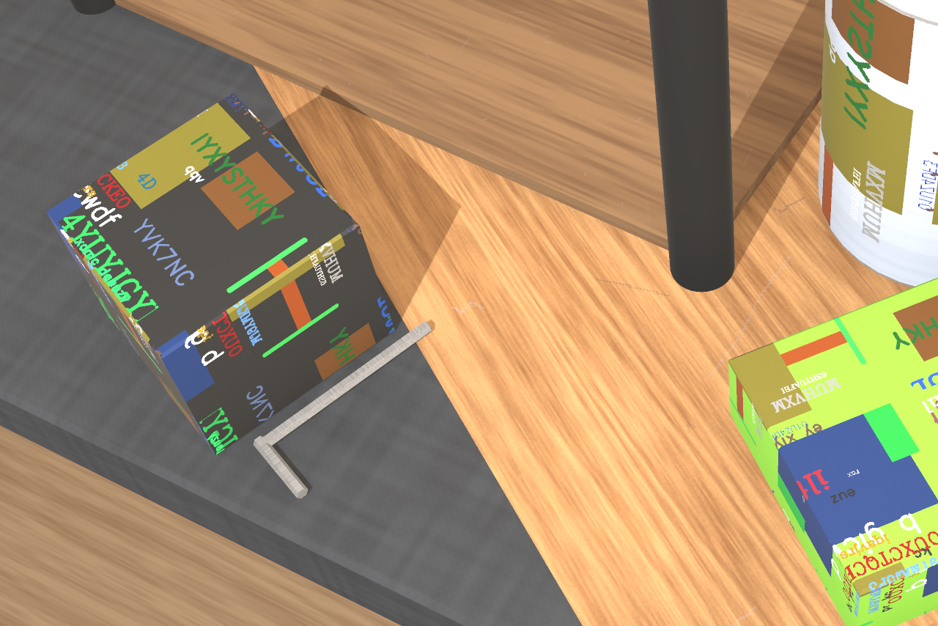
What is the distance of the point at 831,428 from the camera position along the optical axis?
39.6 cm

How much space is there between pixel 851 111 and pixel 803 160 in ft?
0.235

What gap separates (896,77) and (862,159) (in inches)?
1.48

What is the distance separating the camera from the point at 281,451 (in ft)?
1.479

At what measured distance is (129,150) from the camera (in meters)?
0.523

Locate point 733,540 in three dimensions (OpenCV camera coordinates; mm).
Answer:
(67, 58, 415)

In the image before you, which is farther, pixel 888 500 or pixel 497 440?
pixel 497 440

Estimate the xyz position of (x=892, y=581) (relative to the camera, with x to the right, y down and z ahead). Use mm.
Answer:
(97, 61, 373)

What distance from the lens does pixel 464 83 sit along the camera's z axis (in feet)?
1.674

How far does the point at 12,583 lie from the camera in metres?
1.534

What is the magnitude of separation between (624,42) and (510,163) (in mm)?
58

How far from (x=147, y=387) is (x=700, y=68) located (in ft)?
0.617

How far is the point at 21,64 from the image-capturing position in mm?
553

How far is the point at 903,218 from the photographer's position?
1.387ft

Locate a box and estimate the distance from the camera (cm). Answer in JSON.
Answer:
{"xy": [226, 270], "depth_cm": 42.4}

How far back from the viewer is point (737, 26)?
506 mm

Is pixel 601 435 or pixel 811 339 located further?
pixel 601 435

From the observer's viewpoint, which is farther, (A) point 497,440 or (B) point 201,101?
(B) point 201,101
